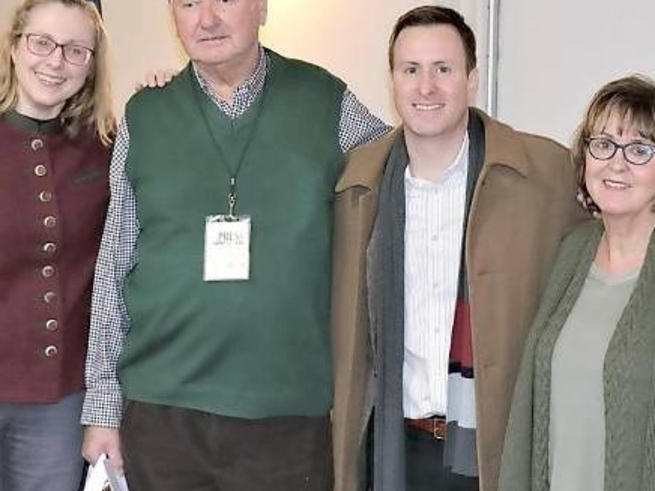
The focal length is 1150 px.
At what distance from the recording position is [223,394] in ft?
6.94

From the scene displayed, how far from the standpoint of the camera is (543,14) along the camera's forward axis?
123 inches

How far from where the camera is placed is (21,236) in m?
2.24

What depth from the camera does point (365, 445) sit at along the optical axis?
2217mm

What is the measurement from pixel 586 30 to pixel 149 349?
5.11 ft

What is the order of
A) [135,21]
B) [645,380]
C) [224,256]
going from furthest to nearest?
[135,21] → [224,256] → [645,380]

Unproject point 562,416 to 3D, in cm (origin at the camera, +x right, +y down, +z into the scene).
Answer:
(38, 28, 186)

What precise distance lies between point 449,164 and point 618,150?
13.9 inches

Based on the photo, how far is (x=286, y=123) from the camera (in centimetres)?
219

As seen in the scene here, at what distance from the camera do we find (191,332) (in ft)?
6.98

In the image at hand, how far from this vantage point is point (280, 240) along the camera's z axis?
2.13 m

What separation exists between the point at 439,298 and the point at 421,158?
26 cm

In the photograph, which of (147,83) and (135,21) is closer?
(147,83)

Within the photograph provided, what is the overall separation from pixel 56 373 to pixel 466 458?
0.83 metres

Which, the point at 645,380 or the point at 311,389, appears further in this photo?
the point at 311,389

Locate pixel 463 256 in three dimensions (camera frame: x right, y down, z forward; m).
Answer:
(0.24, 0.02, 2.05)

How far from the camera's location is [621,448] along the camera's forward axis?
1789 mm

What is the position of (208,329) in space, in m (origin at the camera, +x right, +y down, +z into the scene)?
(-0.22, 0.15, 2.12)

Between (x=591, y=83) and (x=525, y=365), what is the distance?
4.50 feet

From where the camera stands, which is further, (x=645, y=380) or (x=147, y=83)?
(x=147, y=83)

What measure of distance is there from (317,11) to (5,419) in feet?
5.90

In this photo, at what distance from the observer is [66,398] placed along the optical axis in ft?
7.63

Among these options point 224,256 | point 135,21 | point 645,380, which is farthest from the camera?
point 135,21
